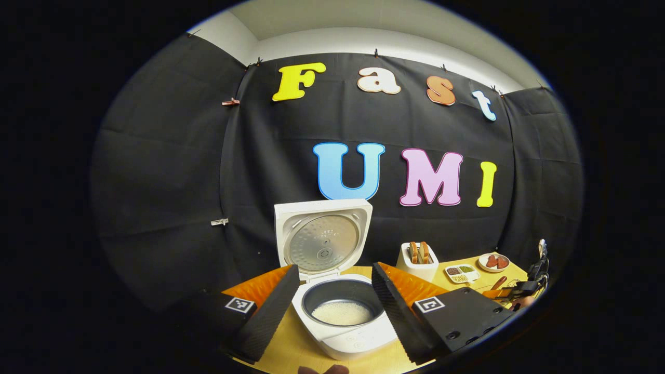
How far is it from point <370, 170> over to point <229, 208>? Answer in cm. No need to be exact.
75cm.
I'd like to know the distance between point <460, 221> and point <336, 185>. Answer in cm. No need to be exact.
70cm.
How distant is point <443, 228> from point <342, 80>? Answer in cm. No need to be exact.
103cm.
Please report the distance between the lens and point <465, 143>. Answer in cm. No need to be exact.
64cm.
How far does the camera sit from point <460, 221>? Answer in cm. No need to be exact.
68cm.
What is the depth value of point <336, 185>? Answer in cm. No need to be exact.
75cm.
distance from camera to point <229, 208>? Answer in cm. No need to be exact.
77cm.
